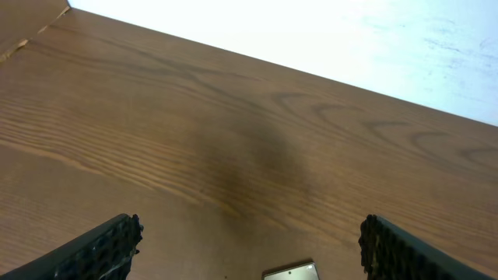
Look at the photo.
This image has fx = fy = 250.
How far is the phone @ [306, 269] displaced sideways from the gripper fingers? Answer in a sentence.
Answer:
The lateral move that lines the hand up with the phone @ [306, 269] is 7.9 cm to the right.
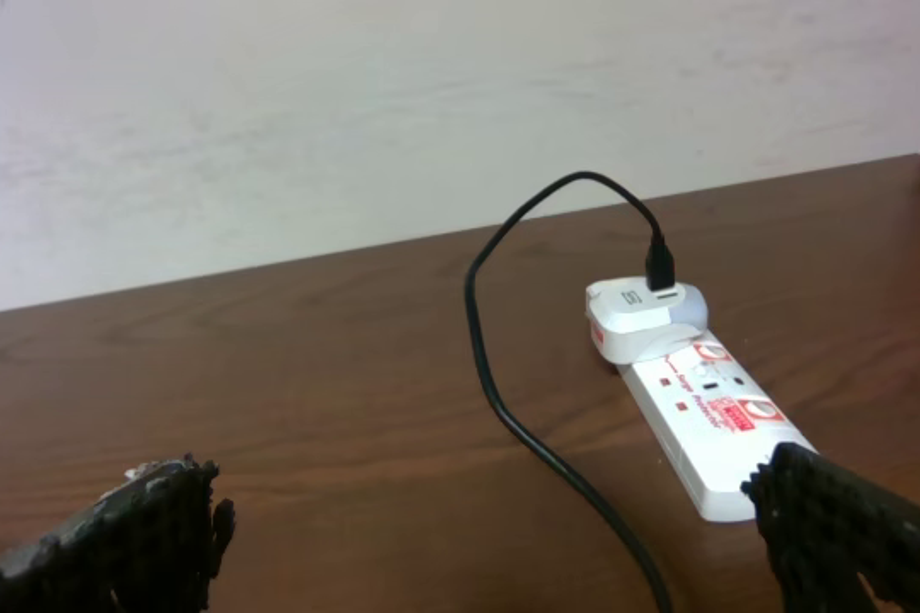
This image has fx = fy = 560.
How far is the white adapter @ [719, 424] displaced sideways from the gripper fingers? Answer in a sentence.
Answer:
The lateral move that lines the hand up with the white adapter @ [719, 424] is 13.3 cm to the right.
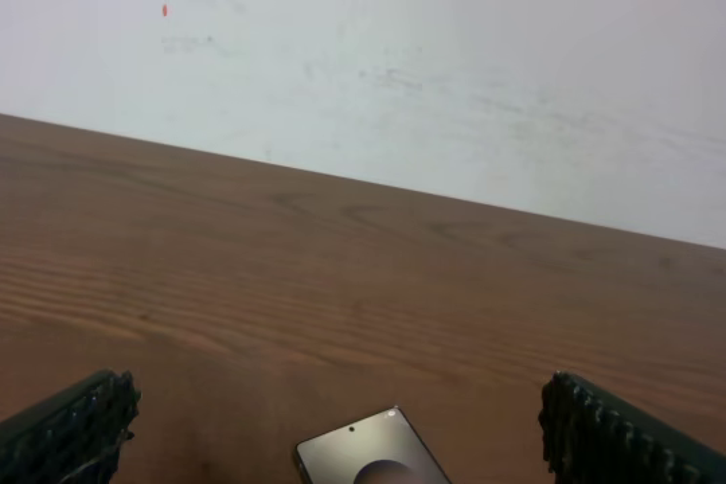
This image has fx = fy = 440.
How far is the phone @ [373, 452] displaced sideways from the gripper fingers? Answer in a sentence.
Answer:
The lateral move that lines the hand up with the phone @ [373, 452] is 2.1 cm to the right.
